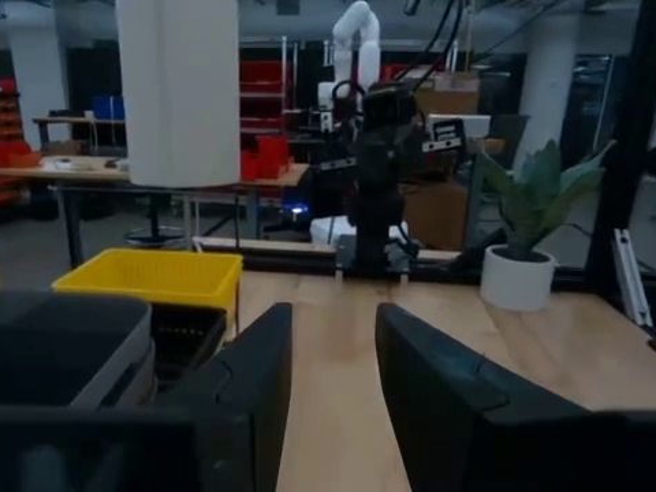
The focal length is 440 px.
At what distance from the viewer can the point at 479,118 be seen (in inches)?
82.26

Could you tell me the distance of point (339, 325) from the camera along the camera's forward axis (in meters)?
0.59

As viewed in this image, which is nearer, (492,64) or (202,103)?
(202,103)

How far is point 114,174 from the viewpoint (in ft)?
8.07

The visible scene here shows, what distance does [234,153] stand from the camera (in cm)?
62.1

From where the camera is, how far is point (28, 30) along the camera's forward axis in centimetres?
436.1

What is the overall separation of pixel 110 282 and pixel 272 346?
1.477 feet

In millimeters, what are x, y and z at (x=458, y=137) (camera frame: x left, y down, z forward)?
(-164, -137, 571)

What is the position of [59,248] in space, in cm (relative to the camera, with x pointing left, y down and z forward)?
(212.5, 1.6, 335.4)

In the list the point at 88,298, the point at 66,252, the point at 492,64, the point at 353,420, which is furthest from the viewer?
the point at 492,64

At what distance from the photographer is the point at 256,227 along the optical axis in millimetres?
2877

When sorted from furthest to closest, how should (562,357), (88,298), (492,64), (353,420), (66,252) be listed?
(492,64)
(66,252)
(562,357)
(353,420)
(88,298)

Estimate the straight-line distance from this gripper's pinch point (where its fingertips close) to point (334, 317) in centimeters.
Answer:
50.7

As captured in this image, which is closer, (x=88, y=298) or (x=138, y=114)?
(x=88, y=298)

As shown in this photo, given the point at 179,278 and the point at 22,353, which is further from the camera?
the point at 179,278

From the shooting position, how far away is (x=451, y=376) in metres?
0.07

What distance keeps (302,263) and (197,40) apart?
390 millimetres

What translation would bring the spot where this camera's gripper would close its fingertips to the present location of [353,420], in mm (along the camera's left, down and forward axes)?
(-19, 140, 297)

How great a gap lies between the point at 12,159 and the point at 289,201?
73.28 inches

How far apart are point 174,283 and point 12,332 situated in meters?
0.23

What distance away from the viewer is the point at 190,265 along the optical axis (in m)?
0.48

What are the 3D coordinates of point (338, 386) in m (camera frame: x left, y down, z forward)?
(-0.010, 0.146, 0.460)

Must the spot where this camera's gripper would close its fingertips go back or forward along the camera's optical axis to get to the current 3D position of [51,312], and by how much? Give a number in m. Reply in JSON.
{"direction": "forward", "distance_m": 0.138}

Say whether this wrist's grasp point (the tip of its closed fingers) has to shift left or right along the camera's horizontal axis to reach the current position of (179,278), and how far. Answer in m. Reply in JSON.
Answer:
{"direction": "left", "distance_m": 0.170}

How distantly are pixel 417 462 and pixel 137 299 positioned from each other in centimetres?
19.5

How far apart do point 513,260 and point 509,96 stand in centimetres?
421.2

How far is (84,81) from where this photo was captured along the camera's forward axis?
456.9 cm
